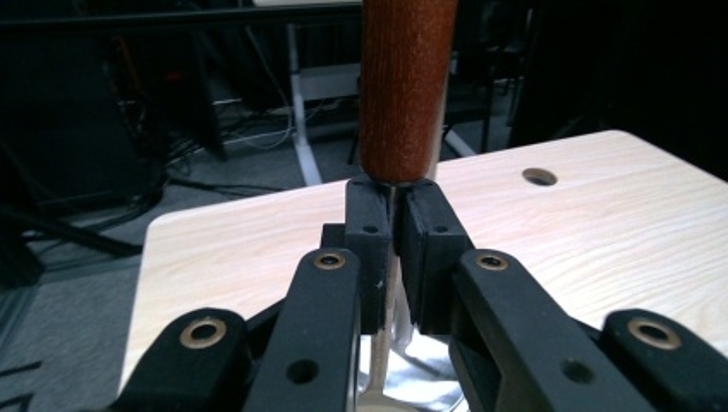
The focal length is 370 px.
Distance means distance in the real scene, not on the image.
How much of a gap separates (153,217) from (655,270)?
5.306 feet

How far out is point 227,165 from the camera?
1832 mm

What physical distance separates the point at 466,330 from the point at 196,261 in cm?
41.4

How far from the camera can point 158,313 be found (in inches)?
14.67

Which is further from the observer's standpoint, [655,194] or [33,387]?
[33,387]

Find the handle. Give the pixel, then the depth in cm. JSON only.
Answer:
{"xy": [407, 88], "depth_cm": 8.8}

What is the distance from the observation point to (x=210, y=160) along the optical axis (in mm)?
1871

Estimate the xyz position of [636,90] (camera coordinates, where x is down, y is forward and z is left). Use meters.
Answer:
(-0.428, 1.359, -1.000)

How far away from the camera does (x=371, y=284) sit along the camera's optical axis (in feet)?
0.275

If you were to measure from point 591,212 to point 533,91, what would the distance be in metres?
1.219

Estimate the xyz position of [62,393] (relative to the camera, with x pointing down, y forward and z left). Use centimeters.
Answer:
(48.1, 94.8, 77.2)

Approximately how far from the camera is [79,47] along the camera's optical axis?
1208 millimetres

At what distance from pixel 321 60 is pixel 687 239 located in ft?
5.660

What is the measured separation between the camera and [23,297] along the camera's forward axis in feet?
3.898

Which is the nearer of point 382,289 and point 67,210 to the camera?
point 382,289

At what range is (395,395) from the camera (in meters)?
0.303

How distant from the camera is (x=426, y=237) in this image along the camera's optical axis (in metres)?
0.081

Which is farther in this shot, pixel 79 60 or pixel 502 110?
pixel 502 110
